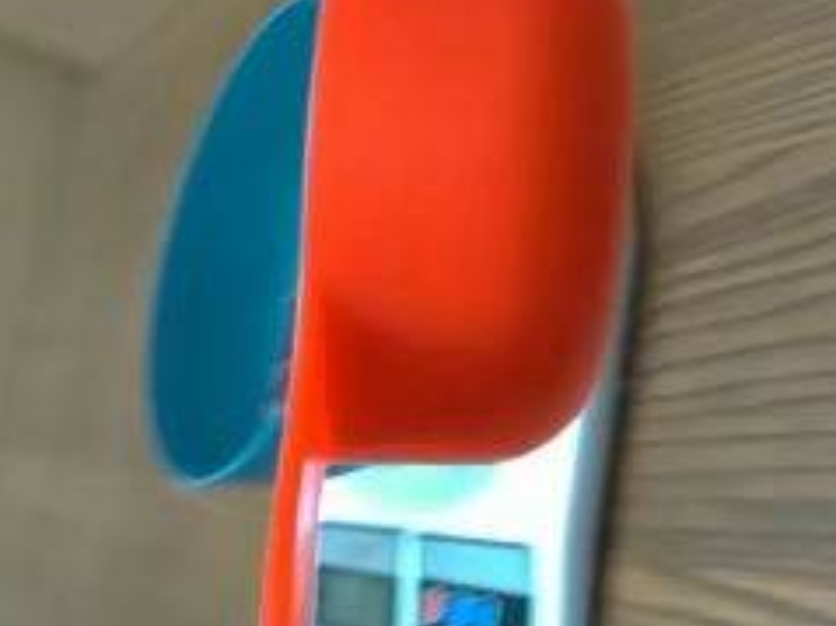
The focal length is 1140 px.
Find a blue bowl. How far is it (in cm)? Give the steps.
Location: (222, 347)
Endpoints: (207, 485), (247, 47)
Size in the image = √((247 − 207)² + (485 − 47)²) = 440 px
Real size ≈ 16.1 cm
Distance from the camera = focal length × real size ÷ size in the image = 1140 × 16.1 ÷ 440 = 41.7 cm
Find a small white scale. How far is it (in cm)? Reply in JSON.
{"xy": [452, 582], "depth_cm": 37.1}
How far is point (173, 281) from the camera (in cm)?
44.8
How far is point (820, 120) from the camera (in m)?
0.310
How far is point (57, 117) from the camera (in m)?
1.137
